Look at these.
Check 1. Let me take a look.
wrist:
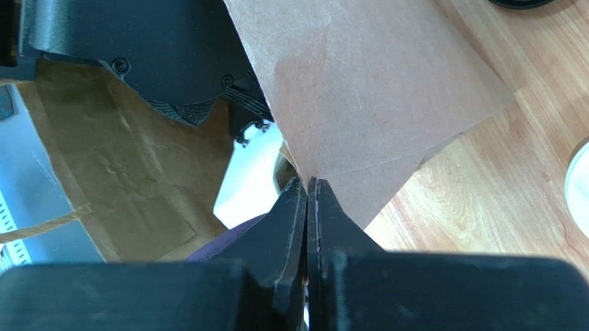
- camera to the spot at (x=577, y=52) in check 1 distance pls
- 0.343 m.
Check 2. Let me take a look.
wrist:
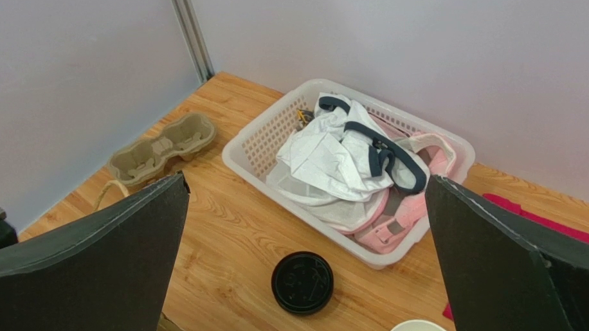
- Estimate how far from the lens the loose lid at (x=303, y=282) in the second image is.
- 0.623 m.
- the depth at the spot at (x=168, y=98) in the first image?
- 0.132 m.
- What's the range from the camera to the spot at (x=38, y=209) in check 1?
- 0.709 m.
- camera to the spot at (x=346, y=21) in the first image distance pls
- 0.171 m.
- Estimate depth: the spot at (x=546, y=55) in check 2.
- 0.538 m.
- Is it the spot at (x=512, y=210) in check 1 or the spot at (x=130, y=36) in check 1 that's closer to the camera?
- The spot at (x=130, y=36) in check 1.
